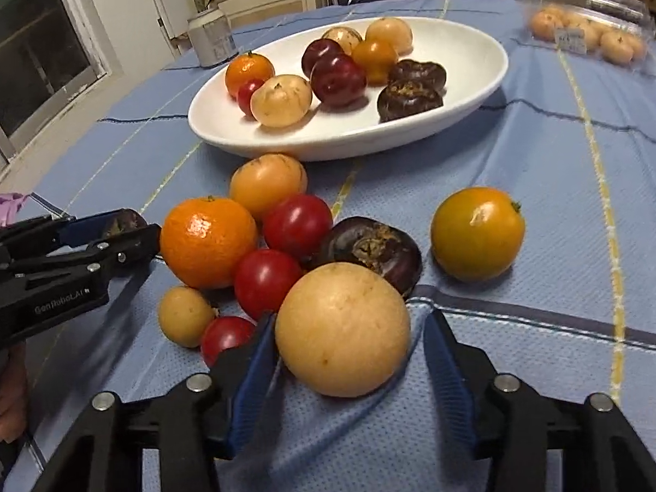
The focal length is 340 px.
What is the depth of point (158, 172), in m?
0.256
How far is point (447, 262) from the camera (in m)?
0.124
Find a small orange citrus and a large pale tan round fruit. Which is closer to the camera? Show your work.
Small orange citrus: at (209, 234), depth: about 13.2 cm
Large pale tan round fruit: at (343, 328), depth: about 9.4 cm
Depths: 9.4 < 13.2
Closer to the camera: large pale tan round fruit
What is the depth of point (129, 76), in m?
1.100
